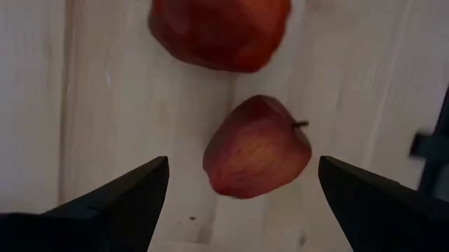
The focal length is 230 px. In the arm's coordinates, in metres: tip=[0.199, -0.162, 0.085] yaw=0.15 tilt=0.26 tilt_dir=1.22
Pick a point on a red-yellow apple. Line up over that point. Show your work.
Red-yellow apple: at (257, 153)
Spot straight below the gripper: (234, 150)
Gap right in the picture ~ 0.015 m
Gap up in the picture ~ -0.001 m
Picture right, in the arm's axes = (cos(yaw), sin(yaw)) = (cos(0.15), sin(0.15)) = (0.989, 0.149)
Picture up, in the arm's axes = (-sin(yaw), cos(yaw)) = (-0.149, 0.989)
Move = gap right * picture right + gap up * picture up = 0.015 * (0.989, 0.149) + (-0.001) * (-0.149, 0.989) = (0.015, 0.001) m
New position = tip + move = (0.199, -0.162) + (0.015, 0.001) = (0.214, -0.161) m
Length of the move = sqrt(0.015**2 + 0.001**2) = 0.015 m
Lined up before moving (within 0.02 m)? 0.015 < 0.02, so yes
